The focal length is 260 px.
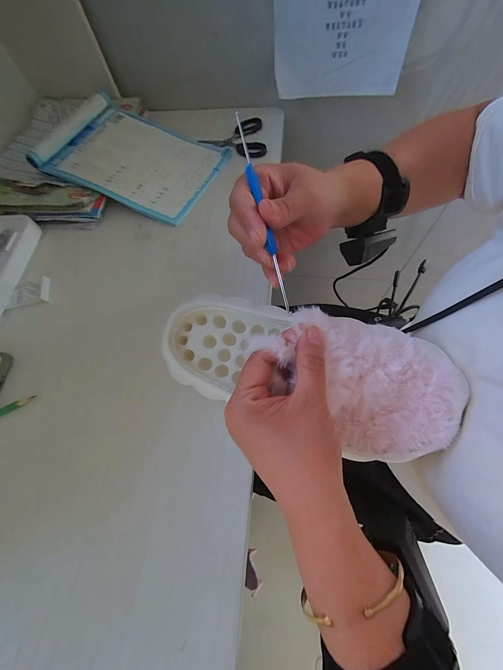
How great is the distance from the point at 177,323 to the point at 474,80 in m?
0.647

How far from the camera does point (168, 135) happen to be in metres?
0.461

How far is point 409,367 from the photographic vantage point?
196 millimetres

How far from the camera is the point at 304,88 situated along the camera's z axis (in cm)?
47.4

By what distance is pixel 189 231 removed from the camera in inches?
15.06

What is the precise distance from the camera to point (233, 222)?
19.9 centimetres

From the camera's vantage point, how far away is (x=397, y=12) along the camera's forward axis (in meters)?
0.371

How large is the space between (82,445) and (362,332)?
1.002ft

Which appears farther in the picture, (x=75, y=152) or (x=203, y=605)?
(x=75, y=152)

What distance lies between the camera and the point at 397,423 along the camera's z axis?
205 mm

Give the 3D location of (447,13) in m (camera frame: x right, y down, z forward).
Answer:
(0.288, -0.472, 0.382)

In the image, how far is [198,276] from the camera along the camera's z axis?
367 mm

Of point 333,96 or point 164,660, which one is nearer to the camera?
point 164,660

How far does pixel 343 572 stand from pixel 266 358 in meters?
0.126

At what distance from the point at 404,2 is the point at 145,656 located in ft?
2.583

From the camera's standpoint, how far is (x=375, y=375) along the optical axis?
0.192 meters

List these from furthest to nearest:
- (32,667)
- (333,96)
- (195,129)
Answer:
1. (195,129)
2. (333,96)
3. (32,667)

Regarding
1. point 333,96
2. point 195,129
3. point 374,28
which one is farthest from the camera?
point 195,129

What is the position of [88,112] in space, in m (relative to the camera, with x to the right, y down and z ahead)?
(-0.296, -0.406, 0.474)

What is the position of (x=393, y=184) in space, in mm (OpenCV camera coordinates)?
(142, -151, 260)

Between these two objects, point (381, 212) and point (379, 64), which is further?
point (379, 64)

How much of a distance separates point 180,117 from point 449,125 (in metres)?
0.516

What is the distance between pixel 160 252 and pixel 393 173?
301 mm
